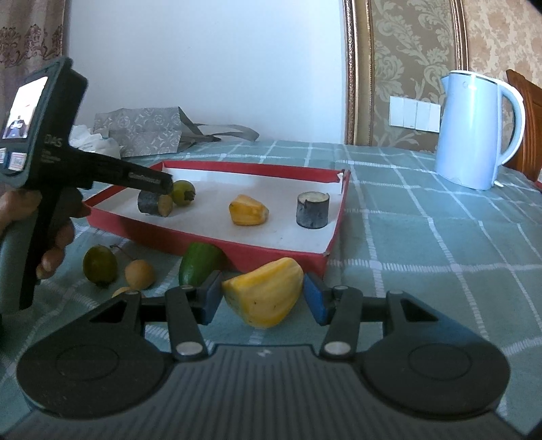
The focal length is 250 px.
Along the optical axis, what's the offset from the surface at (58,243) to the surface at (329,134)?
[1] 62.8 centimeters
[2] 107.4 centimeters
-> 1
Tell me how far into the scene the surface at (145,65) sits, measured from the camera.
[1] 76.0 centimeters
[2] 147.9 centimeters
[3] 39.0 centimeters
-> 1
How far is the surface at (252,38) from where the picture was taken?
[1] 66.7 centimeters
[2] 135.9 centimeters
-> 1
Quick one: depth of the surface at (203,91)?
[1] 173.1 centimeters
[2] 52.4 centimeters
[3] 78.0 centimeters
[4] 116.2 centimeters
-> 3
